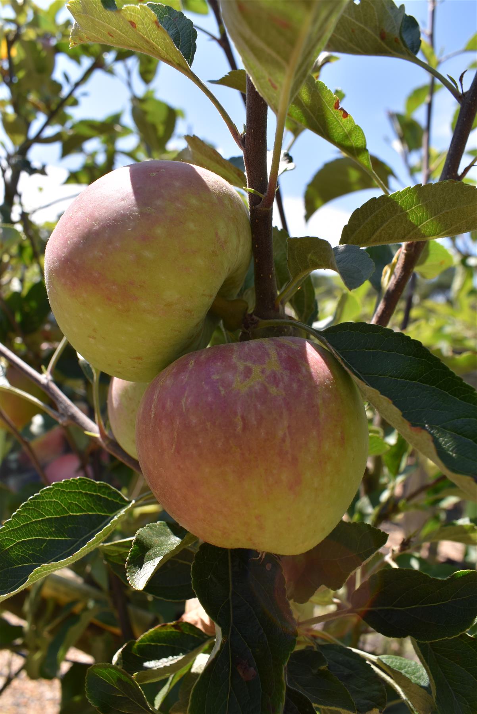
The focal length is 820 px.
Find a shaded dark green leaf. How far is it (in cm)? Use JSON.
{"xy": [331, 559], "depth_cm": 30.7}
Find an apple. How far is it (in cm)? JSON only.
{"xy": [253, 444], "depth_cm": 24.9}
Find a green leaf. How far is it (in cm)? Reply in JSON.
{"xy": [318, 116], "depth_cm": 31.2}
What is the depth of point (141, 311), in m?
0.26
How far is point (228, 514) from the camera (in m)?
0.25
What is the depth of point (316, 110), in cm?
30.9
